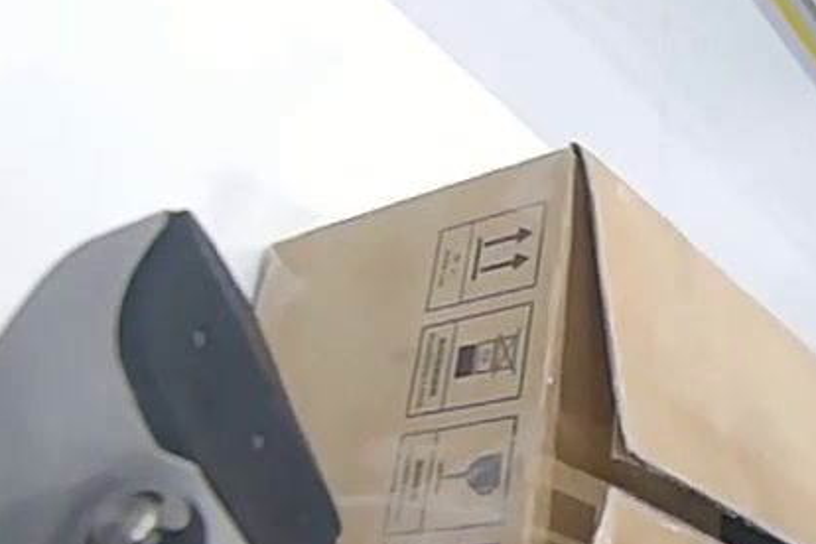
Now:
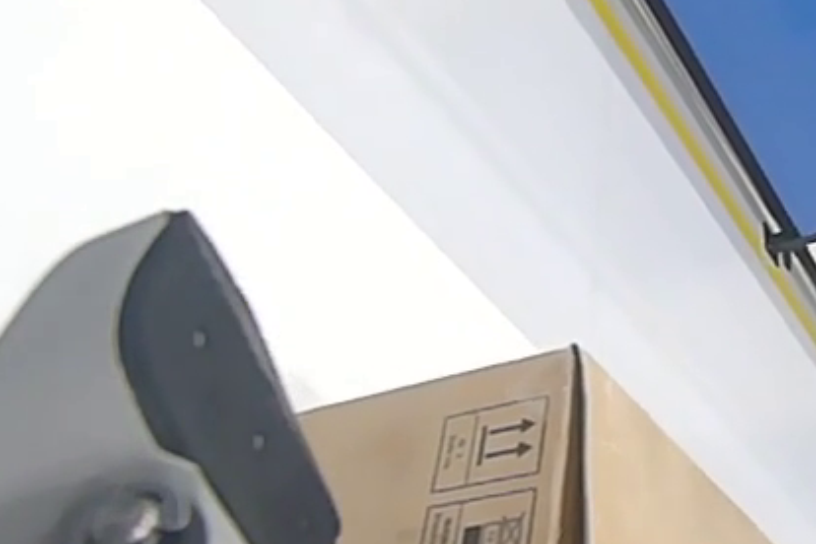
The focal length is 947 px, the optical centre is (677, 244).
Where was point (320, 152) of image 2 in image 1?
out of view
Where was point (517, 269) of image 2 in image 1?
[580, 106]
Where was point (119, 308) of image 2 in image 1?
on the gripper
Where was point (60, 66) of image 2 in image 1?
out of view
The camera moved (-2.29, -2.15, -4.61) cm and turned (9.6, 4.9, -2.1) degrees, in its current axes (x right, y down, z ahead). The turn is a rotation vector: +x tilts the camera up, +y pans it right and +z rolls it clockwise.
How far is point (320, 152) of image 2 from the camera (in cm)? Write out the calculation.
Same point in image 1: out of view, so can't triangulate
Depth: about 50.7 cm
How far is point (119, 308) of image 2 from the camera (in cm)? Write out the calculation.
Same point in image 1: it moves with the camera, so can't triangulate
Depth: about 8.7 cm
